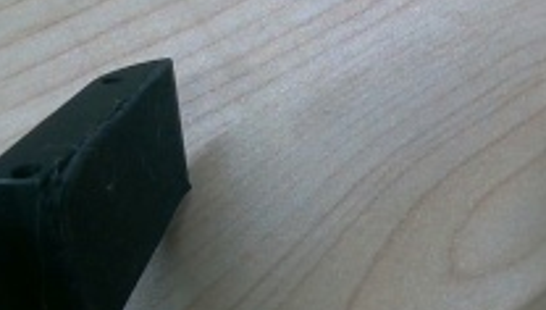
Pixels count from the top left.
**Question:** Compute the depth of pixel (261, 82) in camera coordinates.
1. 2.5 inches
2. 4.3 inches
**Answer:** 2.

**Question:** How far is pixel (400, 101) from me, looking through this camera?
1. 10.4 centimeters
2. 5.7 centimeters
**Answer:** 1.

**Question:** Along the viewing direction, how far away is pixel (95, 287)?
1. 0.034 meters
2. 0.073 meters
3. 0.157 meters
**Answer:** 2.

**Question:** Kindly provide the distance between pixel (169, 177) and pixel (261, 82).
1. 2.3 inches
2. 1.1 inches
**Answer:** 2.

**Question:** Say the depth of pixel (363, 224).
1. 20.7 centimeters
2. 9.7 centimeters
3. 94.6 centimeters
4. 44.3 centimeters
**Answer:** 2.

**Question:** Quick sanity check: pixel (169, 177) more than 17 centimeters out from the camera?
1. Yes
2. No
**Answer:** 2.

